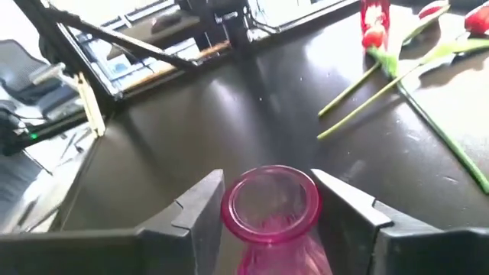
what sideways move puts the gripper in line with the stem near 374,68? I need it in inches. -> Right 7 inches
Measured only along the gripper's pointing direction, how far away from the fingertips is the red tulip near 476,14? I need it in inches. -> 11 inches
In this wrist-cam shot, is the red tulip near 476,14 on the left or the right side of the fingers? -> Right
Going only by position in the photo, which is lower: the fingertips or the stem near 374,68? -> The fingertips
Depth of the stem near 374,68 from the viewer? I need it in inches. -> 15 inches
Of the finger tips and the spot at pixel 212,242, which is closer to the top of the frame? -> The finger tips
